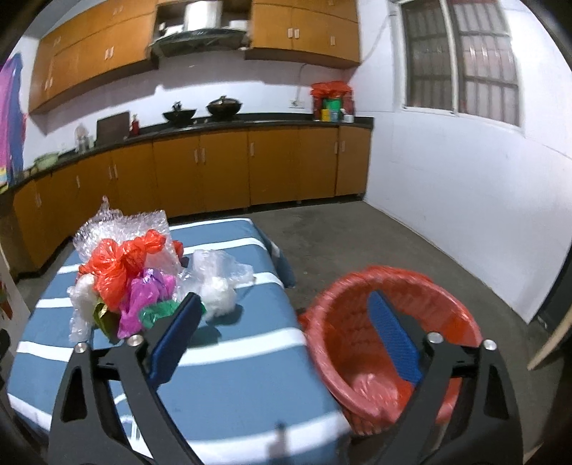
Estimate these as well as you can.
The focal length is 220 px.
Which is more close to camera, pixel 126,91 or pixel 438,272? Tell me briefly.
Pixel 438,272, by the look of it.
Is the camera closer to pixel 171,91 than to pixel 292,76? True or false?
true
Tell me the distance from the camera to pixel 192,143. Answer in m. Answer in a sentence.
It's about 1.45 m away.
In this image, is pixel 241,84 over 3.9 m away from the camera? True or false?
false
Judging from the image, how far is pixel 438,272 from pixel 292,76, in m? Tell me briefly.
Looks like 2.21 m.
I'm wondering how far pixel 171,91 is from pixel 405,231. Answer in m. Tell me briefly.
About 2.47 m.
